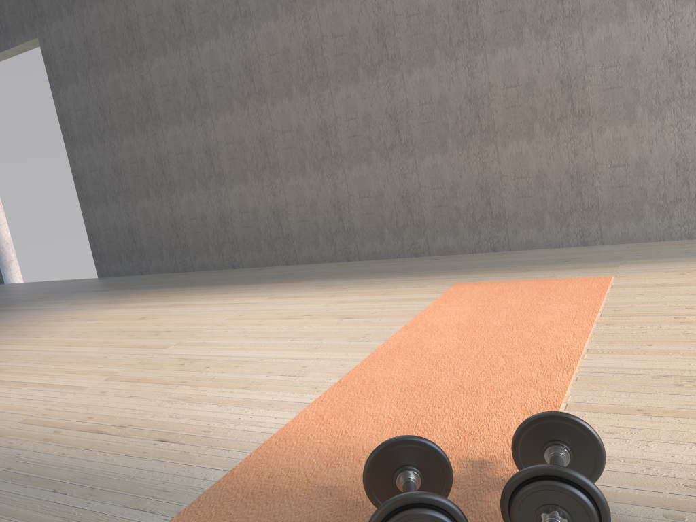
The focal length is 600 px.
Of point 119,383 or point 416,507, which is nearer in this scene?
point 416,507

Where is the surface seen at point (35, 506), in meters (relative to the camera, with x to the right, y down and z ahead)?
(-0.78, 0.61, 1.51)

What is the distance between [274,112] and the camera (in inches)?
159

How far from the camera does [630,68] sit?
299cm

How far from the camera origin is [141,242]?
16.3 ft

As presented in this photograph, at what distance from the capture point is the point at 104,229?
514 centimetres

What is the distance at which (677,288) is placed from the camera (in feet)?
7.61

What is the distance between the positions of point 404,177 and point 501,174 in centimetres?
60

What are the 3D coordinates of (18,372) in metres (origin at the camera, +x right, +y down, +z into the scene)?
(-1.50, 0.51, 2.75)

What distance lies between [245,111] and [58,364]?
7.05 ft

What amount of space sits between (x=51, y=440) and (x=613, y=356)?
175cm

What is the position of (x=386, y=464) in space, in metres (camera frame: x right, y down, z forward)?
(0.07, 0.39, 1.16)

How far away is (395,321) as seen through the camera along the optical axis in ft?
8.30

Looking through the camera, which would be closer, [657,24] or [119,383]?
[119,383]

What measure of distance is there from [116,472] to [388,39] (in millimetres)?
2825

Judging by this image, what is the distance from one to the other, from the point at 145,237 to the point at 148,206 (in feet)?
0.90

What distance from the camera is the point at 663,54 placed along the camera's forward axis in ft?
9.55

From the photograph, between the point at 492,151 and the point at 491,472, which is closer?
the point at 491,472

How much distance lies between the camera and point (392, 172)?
374 centimetres

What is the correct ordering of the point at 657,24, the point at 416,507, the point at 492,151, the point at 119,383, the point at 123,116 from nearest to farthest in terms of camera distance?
1. the point at 416,507
2. the point at 119,383
3. the point at 657,24
4. the point at 492,151
5. the point at 123,116

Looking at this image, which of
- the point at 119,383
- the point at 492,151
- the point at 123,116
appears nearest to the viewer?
the point at 119,383

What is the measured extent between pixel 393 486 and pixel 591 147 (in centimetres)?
254

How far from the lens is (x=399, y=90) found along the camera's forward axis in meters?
3.59
